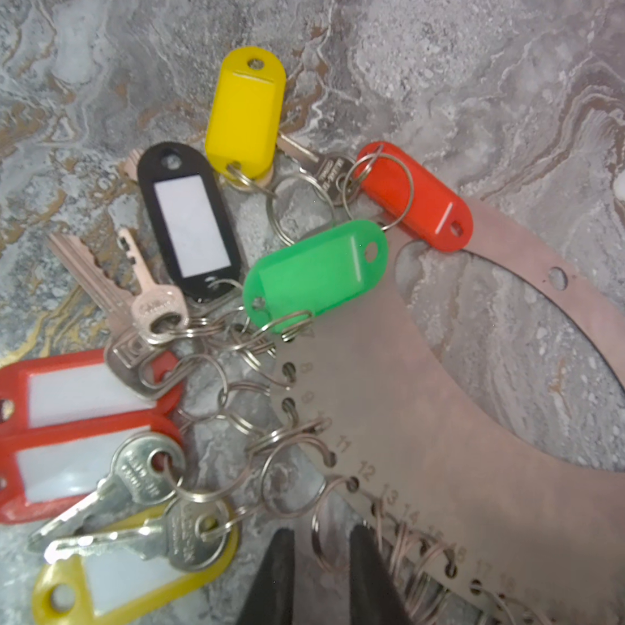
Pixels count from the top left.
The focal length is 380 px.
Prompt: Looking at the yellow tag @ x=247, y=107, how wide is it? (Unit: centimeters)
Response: 2.1 cm.

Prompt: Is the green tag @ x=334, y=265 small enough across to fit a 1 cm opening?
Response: No.

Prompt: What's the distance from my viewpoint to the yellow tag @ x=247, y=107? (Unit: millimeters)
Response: 124 mm.

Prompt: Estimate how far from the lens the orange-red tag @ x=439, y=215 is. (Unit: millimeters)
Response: 134 mm.

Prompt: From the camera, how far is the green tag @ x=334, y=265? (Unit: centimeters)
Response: 11.2 cm.

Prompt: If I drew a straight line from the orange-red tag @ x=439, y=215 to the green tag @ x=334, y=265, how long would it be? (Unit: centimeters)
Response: 4.8 cm.

